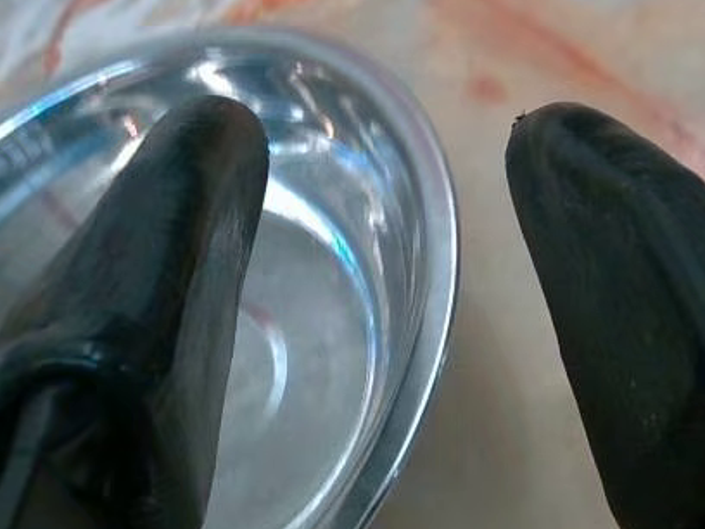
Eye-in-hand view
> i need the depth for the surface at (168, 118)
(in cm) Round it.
About 9 cm.
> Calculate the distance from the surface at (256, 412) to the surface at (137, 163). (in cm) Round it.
About 9 cm.
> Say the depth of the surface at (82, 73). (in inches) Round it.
About 7 in.
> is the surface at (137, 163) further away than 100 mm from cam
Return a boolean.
False
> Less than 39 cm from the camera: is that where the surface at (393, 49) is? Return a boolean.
True
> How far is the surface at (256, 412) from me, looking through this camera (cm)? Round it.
About 16 cm.
